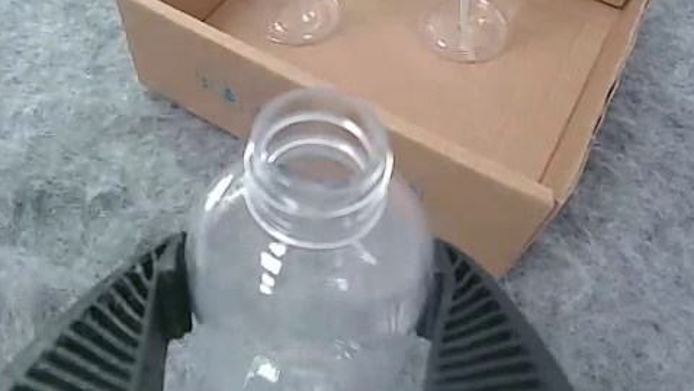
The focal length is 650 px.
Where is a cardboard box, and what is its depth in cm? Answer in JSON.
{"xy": [492, 137], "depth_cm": 26.0}
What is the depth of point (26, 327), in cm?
21.3
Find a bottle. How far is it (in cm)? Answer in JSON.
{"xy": [309, 256], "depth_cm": 11.1}
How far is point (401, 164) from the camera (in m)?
0.203
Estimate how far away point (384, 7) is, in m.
0.301
